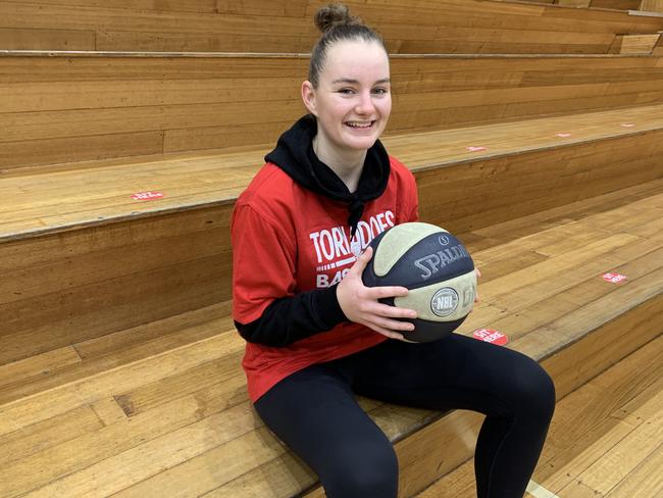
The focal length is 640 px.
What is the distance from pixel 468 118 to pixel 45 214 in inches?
77.5

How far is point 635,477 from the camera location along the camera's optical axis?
1.37m

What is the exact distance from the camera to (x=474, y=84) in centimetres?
273

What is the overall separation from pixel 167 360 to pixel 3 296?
34cm

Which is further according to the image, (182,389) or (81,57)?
(81,57)

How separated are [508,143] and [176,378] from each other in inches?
65.7

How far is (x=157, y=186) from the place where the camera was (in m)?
1.54

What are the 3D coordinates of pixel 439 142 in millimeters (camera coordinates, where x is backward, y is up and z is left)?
(-2344, 392, -395)

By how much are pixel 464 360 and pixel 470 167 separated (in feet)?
3.95

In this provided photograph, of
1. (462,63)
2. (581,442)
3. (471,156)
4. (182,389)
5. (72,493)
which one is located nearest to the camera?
(72,493)

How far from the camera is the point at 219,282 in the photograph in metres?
1.54

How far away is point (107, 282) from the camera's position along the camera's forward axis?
1361mm

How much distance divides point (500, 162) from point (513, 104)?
0.89 meters

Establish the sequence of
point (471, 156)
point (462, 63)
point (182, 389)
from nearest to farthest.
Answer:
point (182, 389)
point (471, 156)
point (462, 63)

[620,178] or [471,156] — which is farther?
[620,178]

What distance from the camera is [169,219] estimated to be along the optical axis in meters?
1.39

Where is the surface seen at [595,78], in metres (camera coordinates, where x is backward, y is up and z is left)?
(-3.42, 0.91, -1.41)

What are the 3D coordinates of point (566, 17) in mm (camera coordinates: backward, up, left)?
(-3320, 1202, -1224)

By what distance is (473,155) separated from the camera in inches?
85.0

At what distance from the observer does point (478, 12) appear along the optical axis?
9.37ft

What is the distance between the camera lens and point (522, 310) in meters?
1.61

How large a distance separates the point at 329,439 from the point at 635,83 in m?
3.62

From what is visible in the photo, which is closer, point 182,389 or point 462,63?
point 182,389
